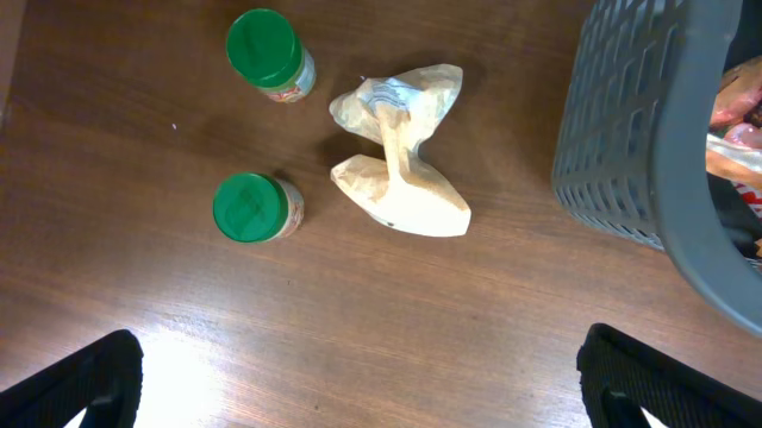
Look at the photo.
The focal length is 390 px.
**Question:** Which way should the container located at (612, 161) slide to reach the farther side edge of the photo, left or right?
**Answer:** left

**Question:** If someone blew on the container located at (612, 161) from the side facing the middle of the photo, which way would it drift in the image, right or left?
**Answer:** right

